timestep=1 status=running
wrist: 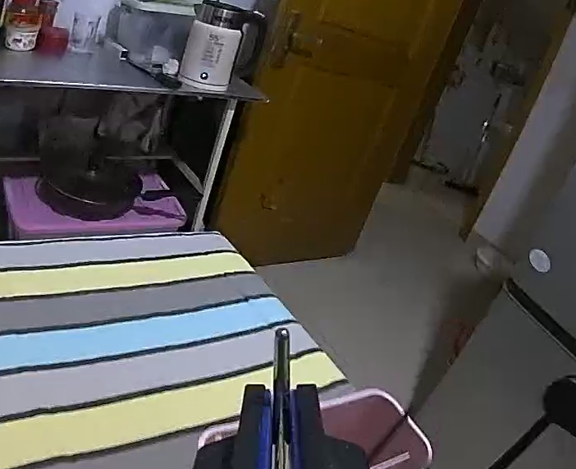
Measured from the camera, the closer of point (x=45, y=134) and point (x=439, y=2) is point (x=45, y=134).
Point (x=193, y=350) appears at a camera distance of 0.52 m.
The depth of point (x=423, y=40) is 1.87 m.
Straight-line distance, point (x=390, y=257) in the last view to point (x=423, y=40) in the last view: 1.13 m.
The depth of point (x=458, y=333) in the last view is 2.14 m.
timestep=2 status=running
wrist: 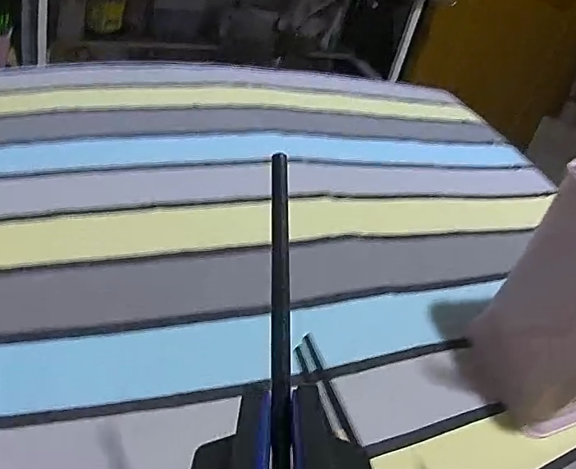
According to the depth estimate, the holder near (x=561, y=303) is 0.25 m from the camera.
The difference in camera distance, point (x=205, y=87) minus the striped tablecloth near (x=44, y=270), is 0.24 m.
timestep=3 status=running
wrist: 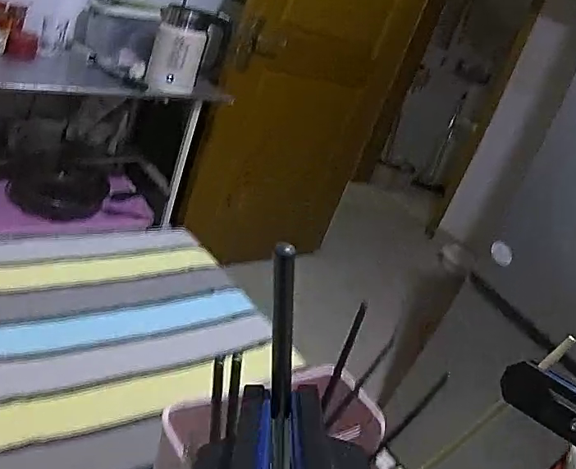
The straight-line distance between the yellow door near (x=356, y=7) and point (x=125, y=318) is 1.56 m.
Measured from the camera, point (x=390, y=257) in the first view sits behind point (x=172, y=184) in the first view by 0.85 m.
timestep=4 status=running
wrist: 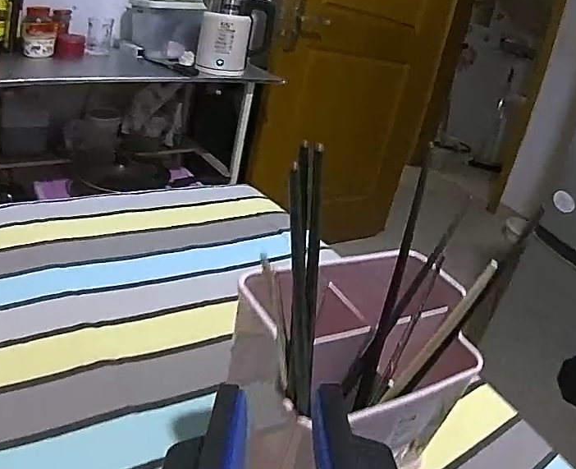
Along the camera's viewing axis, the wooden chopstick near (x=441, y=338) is 0.26 m out.
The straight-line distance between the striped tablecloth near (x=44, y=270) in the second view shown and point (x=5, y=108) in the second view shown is 0.23 m.
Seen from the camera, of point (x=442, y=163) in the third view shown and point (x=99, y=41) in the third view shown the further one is point (x=442, y=163) in the third view shown.
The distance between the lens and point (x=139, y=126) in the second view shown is 0.44 m.
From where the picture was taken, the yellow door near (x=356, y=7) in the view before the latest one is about 1.72 m away.
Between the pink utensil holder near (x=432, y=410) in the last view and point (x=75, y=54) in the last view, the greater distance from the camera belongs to point (x=75, y=54) in the last view.
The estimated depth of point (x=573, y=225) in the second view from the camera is 0.25 m.
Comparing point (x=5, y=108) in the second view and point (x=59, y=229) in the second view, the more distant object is point (x=5, y=108) in the second view.
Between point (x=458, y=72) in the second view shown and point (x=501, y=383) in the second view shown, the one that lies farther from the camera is point (x=458, y=72) in the second view shown.
